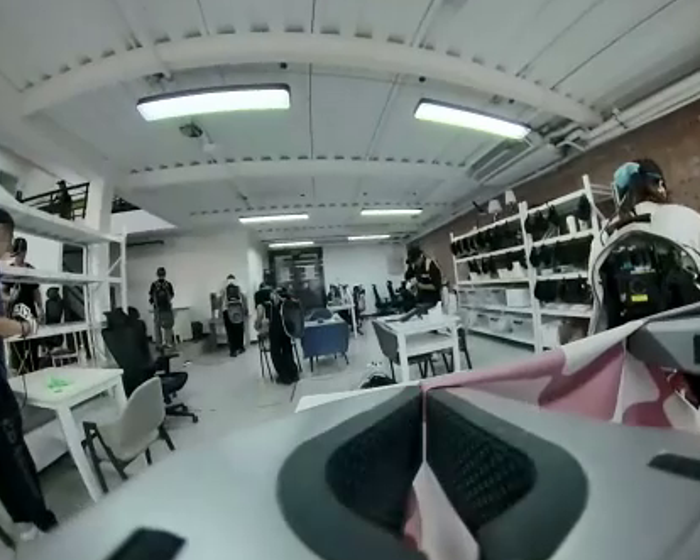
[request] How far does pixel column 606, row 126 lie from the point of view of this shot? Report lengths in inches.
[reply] 57.3 inches
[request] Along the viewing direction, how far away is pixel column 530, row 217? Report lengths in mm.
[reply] 2590 millimeters
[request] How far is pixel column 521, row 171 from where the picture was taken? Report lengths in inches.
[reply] 119.3 inches
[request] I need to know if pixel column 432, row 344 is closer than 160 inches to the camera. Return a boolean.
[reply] True
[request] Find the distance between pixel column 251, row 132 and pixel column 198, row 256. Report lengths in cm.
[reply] 356.6 centimeters
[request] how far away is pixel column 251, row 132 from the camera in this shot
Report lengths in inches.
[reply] 103.8 inches
